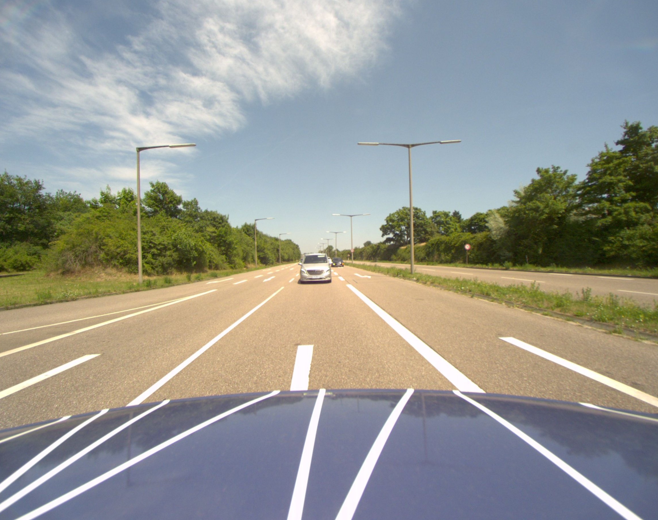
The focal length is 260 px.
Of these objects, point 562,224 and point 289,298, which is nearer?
point 289,298

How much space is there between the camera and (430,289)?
1232 centimetres

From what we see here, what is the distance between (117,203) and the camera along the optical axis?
88.6 ft

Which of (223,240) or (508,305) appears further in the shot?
(223,240)

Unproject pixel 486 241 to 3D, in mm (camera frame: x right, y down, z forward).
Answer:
(17837, -2140, 30049)

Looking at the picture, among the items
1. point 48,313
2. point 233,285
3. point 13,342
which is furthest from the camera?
point 233,285

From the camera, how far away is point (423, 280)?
14.4 metres

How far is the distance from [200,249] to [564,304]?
26.2 metres

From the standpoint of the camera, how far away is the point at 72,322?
25.1 ft

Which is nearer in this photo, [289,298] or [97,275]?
[289,298]

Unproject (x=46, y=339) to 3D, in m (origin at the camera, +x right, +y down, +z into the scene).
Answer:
(-6.64, 1.86, 5.94)

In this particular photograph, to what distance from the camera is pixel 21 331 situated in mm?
6702

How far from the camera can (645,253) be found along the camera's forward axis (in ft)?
56.1

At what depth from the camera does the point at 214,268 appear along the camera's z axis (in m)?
32.0

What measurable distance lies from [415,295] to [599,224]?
60.4 feet

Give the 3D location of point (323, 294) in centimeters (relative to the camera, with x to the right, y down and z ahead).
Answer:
(-28, 156, 1183)

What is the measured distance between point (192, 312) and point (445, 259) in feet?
123

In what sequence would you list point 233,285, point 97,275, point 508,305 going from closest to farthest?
point 508,305
point 233,285
point 97,275

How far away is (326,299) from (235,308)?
3.44 meters

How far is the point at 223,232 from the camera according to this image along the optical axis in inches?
1401

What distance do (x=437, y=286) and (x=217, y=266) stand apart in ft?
92.0

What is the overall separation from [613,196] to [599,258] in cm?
463

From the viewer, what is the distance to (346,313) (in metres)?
7.75
